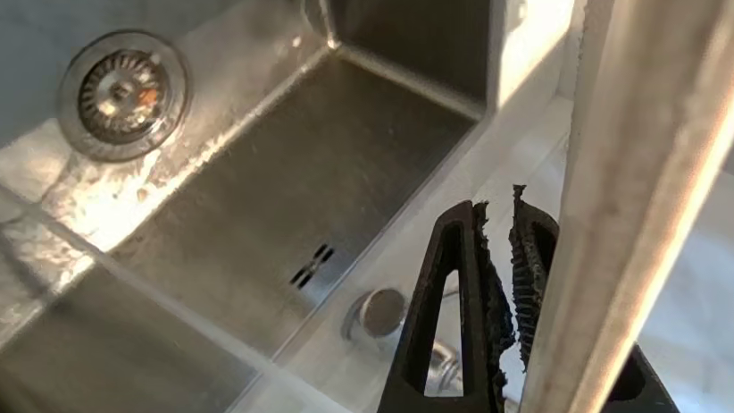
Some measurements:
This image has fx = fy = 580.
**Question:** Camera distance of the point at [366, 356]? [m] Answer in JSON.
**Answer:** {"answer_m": 0.531}

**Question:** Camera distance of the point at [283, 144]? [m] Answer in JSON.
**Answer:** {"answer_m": 0.616}

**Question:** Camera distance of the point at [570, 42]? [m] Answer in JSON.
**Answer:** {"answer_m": 0.674}

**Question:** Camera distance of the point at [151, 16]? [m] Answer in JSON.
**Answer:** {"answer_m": 0.503}

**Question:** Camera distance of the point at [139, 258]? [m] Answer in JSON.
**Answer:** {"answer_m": 0.558}

